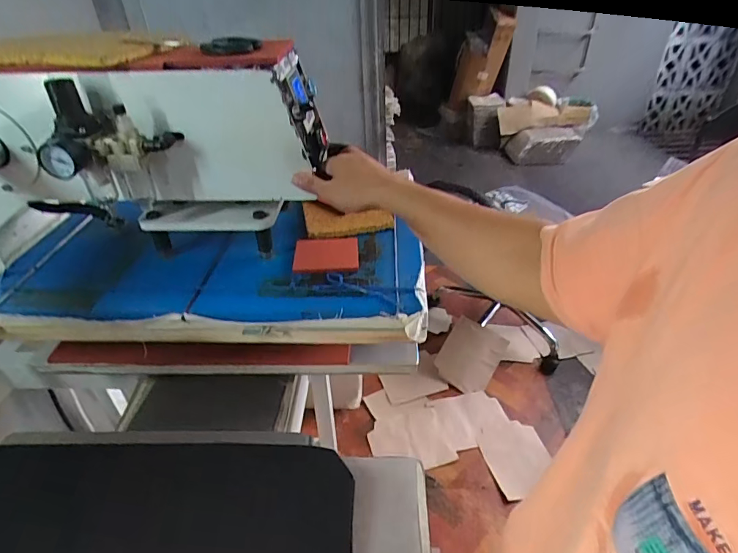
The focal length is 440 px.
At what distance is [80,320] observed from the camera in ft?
1.83

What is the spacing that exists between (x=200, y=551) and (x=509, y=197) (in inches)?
71.84

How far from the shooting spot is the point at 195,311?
55.1cm

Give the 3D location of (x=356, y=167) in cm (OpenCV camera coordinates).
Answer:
(-1.4, -12.3, 49.6)

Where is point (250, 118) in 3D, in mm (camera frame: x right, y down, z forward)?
(-135, -179, 498)

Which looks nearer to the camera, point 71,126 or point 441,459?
point 71,126

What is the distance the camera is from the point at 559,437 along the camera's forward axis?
61.76 inches

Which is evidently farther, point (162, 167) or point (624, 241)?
point (162, 167)

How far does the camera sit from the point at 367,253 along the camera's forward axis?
2.129 ft

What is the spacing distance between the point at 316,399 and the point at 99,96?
103.6 centimetres

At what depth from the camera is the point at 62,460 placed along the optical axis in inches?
20.27

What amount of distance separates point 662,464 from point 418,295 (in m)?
0.37

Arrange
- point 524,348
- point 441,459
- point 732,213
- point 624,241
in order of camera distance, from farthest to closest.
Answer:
1. point 524,348
2. point 441,459
3. point 624,241
4. point 732,213

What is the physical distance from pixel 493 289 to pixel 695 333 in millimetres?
259

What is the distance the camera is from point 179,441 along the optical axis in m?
0.54

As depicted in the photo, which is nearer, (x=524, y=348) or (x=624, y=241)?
(x=624, y=241)

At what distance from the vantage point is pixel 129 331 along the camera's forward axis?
1.864ft

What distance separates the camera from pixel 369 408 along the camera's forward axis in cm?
165.4

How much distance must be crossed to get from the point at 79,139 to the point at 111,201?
0.10m

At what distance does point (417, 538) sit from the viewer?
1.475 ft

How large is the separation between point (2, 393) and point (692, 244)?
102.9 cm

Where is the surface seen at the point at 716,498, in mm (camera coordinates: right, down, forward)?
(138, 88, 175)

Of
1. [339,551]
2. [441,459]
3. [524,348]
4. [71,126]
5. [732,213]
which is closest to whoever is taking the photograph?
[732,213]
